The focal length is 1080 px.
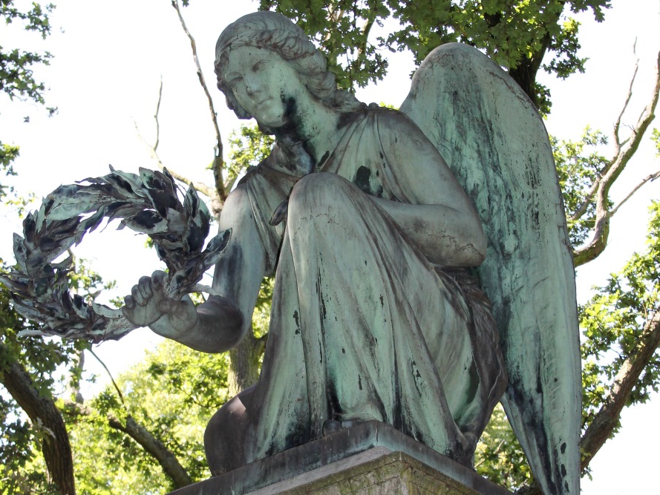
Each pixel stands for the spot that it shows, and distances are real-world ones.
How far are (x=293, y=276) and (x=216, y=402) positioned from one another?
40.2ft

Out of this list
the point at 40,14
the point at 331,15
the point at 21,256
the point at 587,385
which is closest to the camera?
the point at 21,256

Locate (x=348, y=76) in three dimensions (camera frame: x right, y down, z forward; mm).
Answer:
(161, -1485, 9391)

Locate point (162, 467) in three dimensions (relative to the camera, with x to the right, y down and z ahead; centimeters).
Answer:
(-199, 262, 1284)

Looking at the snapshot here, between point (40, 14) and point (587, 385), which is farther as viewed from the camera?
point (40, 14)

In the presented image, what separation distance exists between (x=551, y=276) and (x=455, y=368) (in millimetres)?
578

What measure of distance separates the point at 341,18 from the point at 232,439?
21.6ft

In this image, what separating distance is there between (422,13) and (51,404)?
5.72 m

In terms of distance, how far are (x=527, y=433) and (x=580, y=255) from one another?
9487mm

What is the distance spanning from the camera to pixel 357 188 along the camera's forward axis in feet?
10.6

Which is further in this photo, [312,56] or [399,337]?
[312,56]

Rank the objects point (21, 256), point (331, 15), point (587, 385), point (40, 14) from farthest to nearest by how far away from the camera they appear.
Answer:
point (40, 14)
point (587, 385)
point (331, 15)
point (21, 256)

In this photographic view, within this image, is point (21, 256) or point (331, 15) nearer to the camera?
point (21, 256)

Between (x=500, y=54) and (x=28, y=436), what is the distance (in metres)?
5.96

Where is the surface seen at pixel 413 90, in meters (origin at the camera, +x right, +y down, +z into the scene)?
(0.32, -0.60, 4.11)

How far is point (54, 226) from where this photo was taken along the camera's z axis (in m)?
3.03

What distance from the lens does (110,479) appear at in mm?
20165

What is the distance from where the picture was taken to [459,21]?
889 cm

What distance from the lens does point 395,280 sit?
314 cm

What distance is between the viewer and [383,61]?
1001 centimetres

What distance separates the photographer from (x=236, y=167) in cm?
1683

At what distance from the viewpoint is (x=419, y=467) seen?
272 cm

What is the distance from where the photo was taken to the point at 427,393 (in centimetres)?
307
